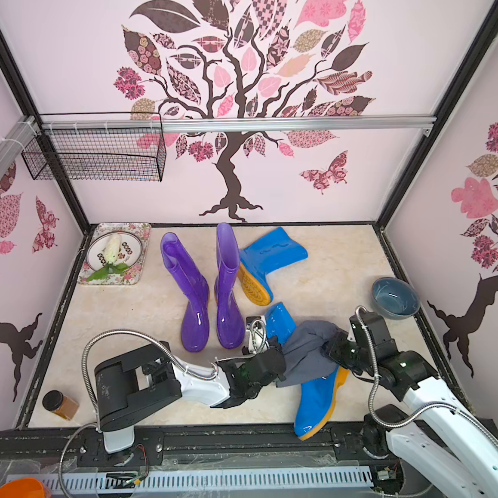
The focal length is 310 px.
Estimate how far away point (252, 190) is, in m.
1.178
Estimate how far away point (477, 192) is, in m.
0.819
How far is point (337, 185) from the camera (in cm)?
116.7
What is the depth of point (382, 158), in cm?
108.9
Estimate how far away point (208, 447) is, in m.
0.764
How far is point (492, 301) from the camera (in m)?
0.774
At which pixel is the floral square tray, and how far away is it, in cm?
(117, 253), 109.8 cm
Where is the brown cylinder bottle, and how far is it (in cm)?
(60, 405), 73.4 cm
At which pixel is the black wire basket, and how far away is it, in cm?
(126, 156), 82.1 cm
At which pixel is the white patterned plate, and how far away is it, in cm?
(131, 247), 114.9 cm
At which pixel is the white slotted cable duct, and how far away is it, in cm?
(85, 486), 70.7 cm
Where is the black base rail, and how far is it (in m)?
(52, 451), 0.755 m
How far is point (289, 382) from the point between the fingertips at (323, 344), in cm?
13.6
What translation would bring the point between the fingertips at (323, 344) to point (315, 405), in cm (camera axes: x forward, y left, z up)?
-7.8, 4.5, -12.4
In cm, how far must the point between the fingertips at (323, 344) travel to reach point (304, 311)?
16.6
